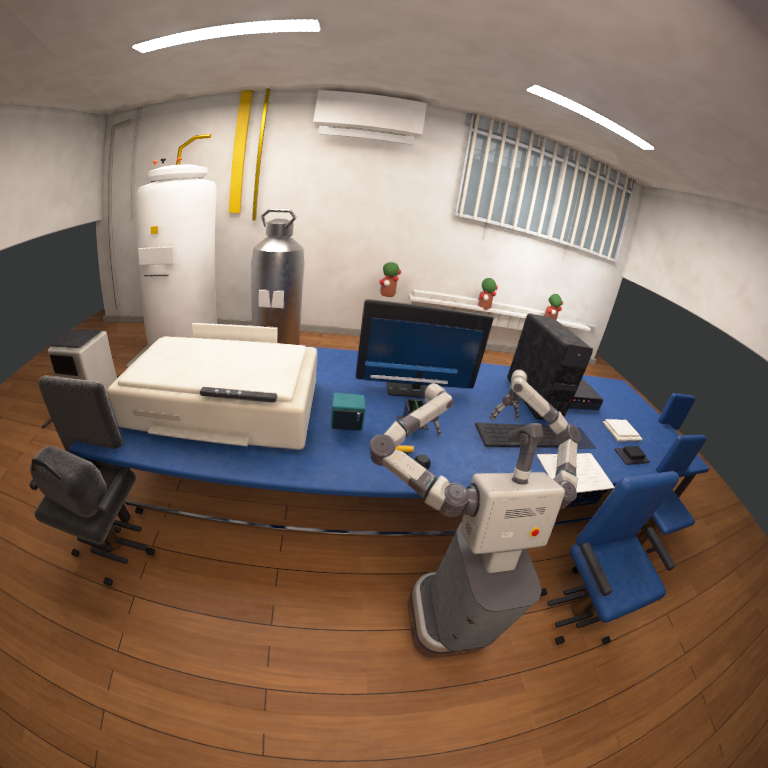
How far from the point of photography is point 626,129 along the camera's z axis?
2179 millimetres

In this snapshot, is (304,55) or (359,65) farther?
(359,65)

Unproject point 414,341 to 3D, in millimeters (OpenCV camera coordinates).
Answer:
(201, -280, 2233)

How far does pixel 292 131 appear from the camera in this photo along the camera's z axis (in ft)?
11.313

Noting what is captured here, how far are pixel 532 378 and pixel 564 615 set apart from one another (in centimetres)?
173.2

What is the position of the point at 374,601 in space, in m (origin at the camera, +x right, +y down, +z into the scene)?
(-0.056, 1.289, 1.746)

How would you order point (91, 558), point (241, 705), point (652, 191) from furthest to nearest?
1. point (652, 191)
2. point (91, 558)
3. point (241, 705)

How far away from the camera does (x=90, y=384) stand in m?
1.279

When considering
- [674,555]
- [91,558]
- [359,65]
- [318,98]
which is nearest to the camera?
[91,558]

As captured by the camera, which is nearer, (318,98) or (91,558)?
(91,558)

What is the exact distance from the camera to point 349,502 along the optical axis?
240.1 centimetres

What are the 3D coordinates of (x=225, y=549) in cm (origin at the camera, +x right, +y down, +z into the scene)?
(-102.0, 106.5, 186.2)

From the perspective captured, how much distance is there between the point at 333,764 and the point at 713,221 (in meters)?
6.382

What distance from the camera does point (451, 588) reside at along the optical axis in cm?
134.3

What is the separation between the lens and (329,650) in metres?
1.436

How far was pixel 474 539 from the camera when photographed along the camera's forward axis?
3.786 feet

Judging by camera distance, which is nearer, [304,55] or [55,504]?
[55,504]

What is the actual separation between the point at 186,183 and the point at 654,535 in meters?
4.715

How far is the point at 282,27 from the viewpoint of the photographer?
1.482 meters

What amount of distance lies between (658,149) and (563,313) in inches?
124.25

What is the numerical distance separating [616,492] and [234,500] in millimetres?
2420

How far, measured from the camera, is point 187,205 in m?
2.630

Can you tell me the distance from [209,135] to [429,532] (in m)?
4.550
